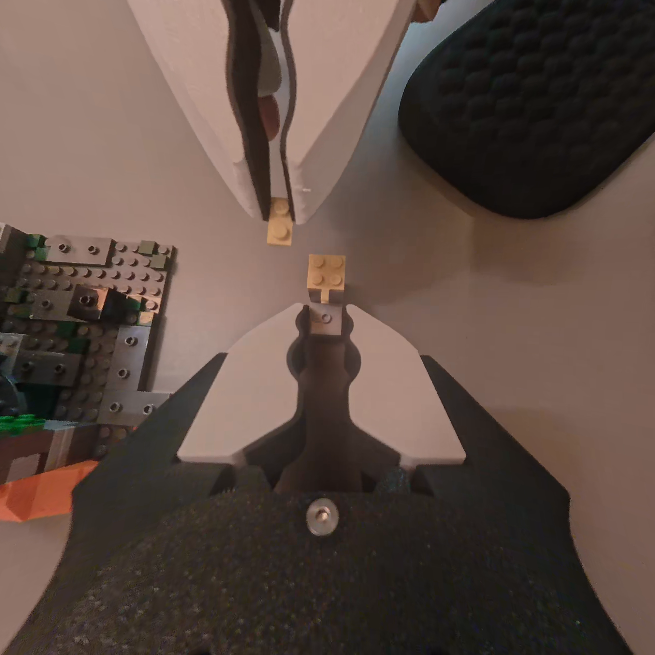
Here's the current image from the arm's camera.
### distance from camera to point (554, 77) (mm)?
156 mm

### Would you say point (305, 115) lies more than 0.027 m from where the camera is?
yes

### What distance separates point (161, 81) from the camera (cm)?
18.4 cm

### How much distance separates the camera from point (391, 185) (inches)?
6.5 in

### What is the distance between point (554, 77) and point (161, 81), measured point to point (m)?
0.243 m

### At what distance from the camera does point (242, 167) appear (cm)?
7.5 cm

